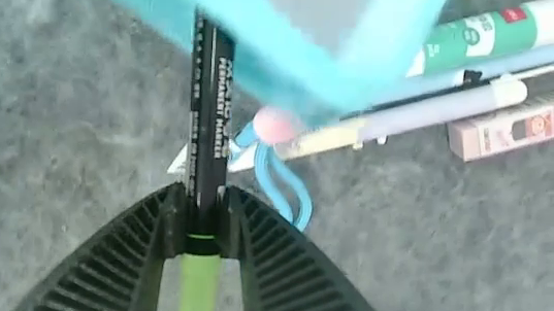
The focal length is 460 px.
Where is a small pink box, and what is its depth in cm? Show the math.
Location: (508, 128)
Opposite edges: (499, 111), (510, 150)
Apparent span = sqrt((510 - 499)^2 + (150 - 111)^2) = 41 px
Physical span: about 2.0 cm
Depth = focal length * physical span / apparent span = 460 * 2.0 / 41 = 22.4 cm
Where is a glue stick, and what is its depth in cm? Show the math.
Location: (482, 34)
Opposite edges: (476, 16), (487, 60)
Apparent span = sqrt((487 - 476)^2 + (60 - 16)^2) = 45 px
Physical span: about 2.0 cm
Depth = focal length * physical span / apparent span = 460 * 2.0 / 45 = 20.4 cm
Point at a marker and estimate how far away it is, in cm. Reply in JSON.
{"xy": [205, 107], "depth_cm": 13.0}
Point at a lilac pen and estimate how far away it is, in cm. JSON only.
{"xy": [451, 105], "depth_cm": 22.0}
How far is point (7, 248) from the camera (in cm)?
24.2
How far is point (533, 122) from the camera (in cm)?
22.0
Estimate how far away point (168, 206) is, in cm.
12.2
